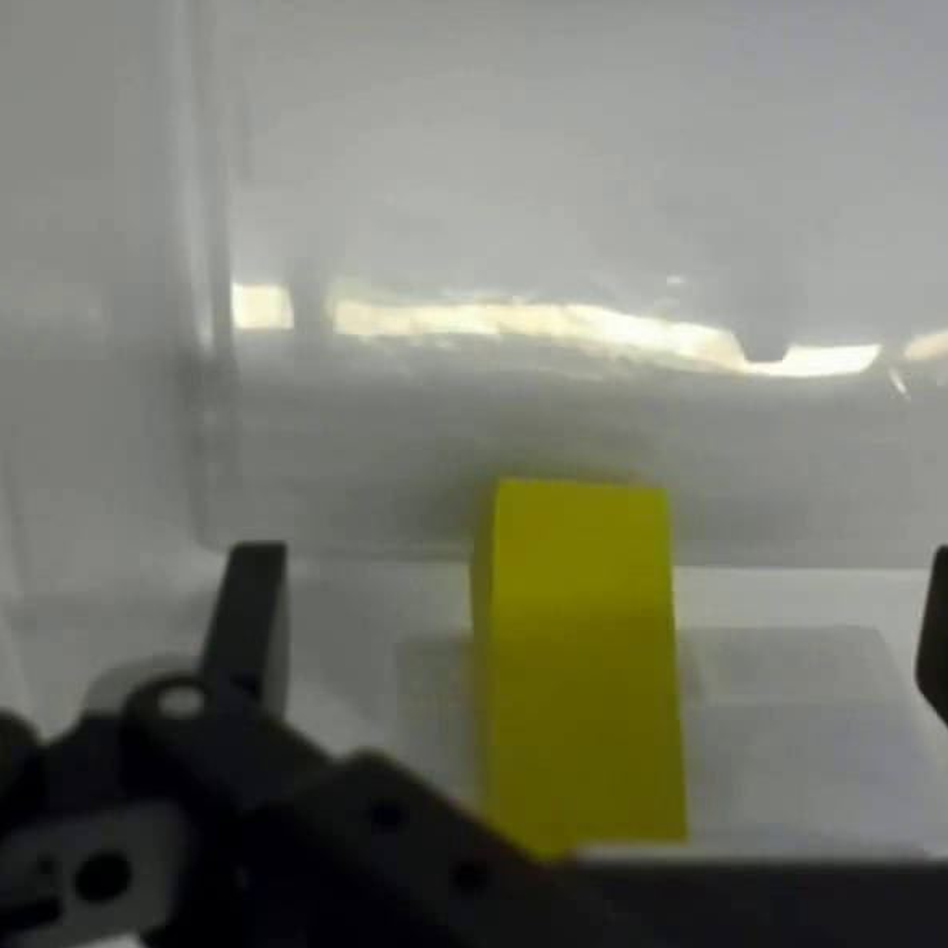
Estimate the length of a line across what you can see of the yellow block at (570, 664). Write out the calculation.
True size ≈ 2.9 cm
Edge pixels: (475, 670), (675, 659)
Size in pixels = √((675 - 475)² + (670 - 659)²) = 200 px
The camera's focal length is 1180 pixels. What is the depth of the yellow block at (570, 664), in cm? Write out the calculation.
Distance = focal length × true size / size in pixels = 1180 × 2.9 / 200 = 17.1 cm
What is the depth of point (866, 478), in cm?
19.8
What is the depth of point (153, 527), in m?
0.197
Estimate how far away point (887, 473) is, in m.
0.197
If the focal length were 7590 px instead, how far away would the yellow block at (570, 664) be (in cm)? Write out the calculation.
Distance = focal length × true size / size in pixels = 7590 × 2.9 / 200 = 110.1 cm
